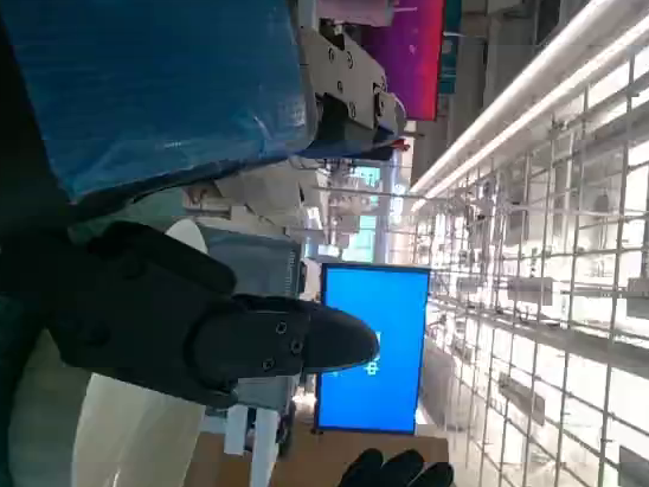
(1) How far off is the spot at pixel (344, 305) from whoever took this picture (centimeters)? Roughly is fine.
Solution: Somewhere near 140 centimetres.
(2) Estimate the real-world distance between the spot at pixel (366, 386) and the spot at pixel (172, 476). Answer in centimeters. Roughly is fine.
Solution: My estimate is 106 centimetres.
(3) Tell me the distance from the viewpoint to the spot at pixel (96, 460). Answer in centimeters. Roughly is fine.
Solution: 33 centimetres, roughly.
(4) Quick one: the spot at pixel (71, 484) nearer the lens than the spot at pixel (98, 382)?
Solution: yes
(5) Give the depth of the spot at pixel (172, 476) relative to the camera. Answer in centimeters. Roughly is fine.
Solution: Roughly 39 centimetres from the viewpoint.
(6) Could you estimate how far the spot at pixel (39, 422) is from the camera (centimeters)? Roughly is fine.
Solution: Close to 21 centimetres.
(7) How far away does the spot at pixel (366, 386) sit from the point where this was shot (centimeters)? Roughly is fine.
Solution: 140 centimetres.
